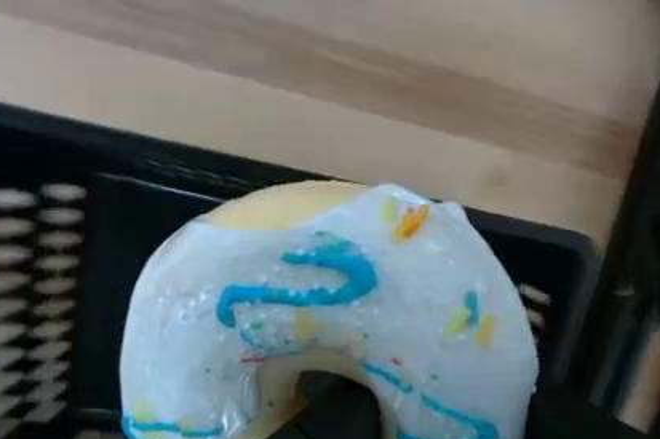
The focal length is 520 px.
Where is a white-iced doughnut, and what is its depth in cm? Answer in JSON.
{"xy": [345, 328], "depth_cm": 8.0}
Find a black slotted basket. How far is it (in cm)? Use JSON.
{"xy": [32, 304], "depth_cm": 15.4}
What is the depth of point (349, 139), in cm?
17.5
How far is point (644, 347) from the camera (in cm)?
20.8
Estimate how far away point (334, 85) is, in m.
0.169
